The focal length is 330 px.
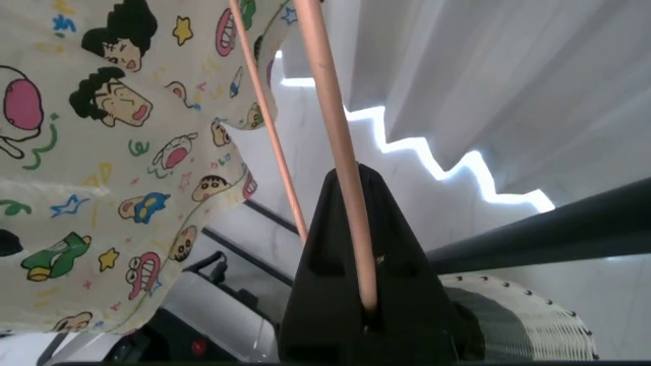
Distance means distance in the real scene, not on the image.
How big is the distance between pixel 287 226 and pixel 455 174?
1.821ft

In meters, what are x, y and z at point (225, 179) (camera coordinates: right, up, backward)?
(-0.127, 0.008, -0.430)

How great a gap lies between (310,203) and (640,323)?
1.02 m

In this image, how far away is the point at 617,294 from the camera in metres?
0.94

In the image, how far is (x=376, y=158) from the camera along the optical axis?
1.05m

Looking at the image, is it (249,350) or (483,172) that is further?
(483,172)

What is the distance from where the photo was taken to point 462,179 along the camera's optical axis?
1036 millimetres

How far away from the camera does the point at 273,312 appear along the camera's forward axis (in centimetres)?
94.7

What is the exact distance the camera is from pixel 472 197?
102.3 centimetres

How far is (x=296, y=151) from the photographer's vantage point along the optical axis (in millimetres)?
1063

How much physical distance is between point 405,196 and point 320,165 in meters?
0.28

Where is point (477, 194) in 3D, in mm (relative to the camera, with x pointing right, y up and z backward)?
(487, -27, -1021)

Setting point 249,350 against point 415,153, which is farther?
point 415,153

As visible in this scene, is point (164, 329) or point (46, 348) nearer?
point (164, 329)

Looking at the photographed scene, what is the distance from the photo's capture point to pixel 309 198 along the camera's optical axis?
103.6 centimetres

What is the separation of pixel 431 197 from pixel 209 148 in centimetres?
79.8

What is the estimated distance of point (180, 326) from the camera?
0.69 m

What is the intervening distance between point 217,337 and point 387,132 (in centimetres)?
75.6

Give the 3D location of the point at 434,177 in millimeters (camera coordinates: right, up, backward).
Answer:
(361, 27, -1048)

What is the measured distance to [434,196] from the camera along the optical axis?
102.7cm

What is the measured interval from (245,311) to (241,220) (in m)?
0.34
